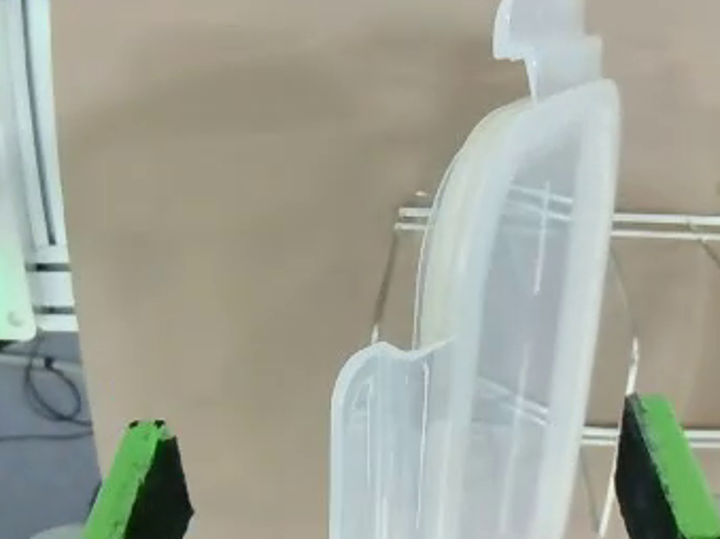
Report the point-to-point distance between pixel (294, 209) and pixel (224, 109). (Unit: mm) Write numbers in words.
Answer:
Forty-seven millimetres
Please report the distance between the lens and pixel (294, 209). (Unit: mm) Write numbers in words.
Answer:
Two hundred ninety-five millimetres
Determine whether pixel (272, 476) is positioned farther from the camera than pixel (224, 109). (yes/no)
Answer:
Yes
